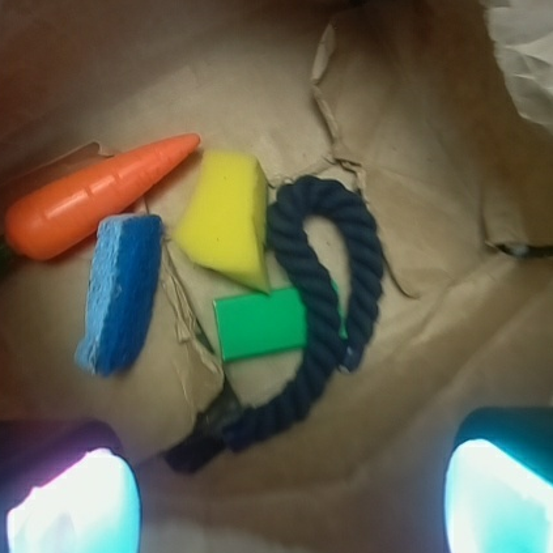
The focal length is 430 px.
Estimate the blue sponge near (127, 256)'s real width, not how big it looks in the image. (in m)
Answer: 0.030m
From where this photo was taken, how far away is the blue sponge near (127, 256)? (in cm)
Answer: The camera is 18.7cm from the blue sponge near (127, 256).
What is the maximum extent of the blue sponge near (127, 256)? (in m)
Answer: I'd say 0.071m.
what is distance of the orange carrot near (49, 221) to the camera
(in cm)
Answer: I'd say 18.4cm.
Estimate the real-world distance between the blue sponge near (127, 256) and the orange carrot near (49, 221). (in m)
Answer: About 0.037m apart.
